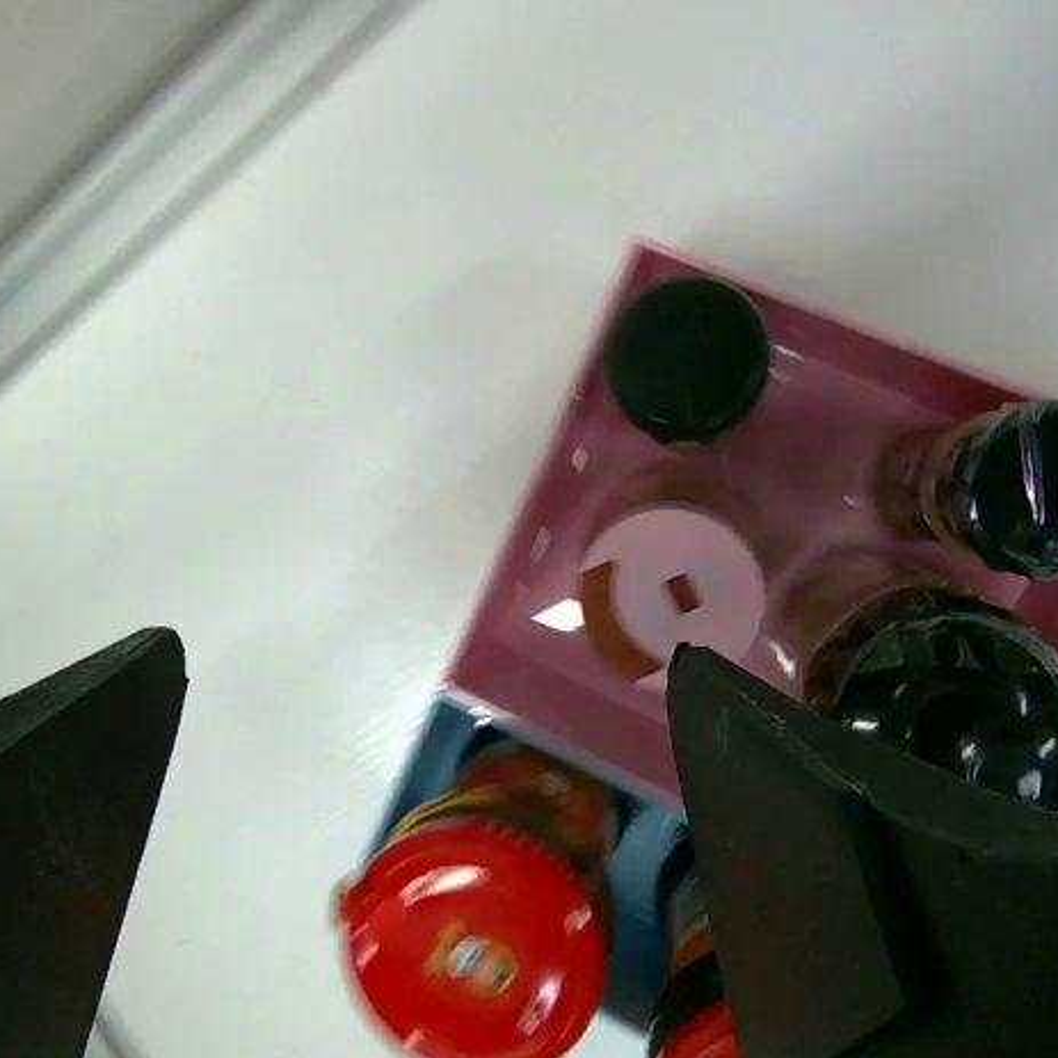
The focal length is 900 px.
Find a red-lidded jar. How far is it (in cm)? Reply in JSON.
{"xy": [481, 924], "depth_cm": 21.5}
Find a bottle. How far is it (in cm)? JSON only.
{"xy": [1034, 490], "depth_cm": 20.5}
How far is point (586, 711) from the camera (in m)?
0.313
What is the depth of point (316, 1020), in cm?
38.9
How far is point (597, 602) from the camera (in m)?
0.225
